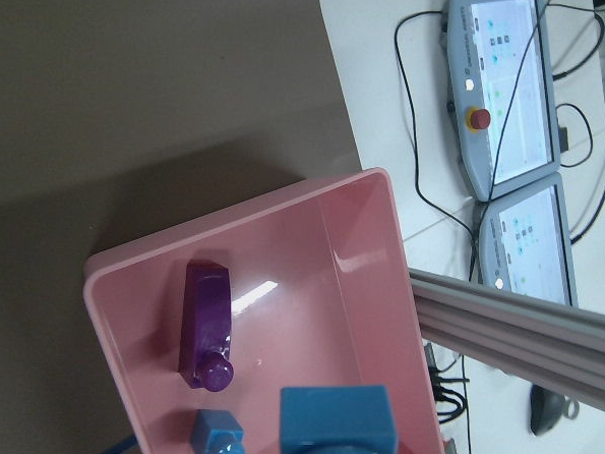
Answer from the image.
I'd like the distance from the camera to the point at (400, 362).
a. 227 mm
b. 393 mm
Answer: b.
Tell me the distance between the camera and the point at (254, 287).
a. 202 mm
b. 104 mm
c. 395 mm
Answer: c.
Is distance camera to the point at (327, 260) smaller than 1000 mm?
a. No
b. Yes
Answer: b.
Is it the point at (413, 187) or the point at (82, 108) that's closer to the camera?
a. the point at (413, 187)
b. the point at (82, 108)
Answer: b.
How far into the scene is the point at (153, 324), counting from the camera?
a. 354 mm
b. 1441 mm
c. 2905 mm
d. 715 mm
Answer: a.
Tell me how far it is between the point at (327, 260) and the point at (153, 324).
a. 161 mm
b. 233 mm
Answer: a.
